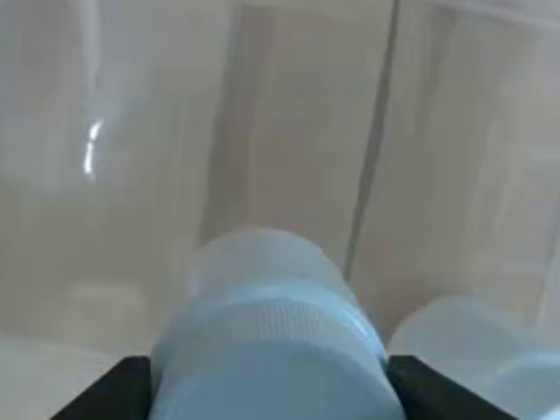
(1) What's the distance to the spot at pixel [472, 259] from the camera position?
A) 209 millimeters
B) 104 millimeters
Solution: A) 209 millimeters
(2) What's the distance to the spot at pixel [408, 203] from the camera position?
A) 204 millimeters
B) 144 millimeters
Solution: A) 204 millimeters
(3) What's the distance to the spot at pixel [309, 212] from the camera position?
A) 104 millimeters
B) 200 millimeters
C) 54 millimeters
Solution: B) 200 millimeters
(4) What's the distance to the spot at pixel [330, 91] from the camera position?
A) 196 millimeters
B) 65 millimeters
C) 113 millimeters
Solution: A) 196 millimeters
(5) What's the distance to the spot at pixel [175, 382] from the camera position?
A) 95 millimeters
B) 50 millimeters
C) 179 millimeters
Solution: A) 95 millimeters
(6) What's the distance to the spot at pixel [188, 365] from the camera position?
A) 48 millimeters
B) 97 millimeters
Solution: B) 97 millimeters
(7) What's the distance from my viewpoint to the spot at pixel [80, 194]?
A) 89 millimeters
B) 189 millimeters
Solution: B) 189 millimeters
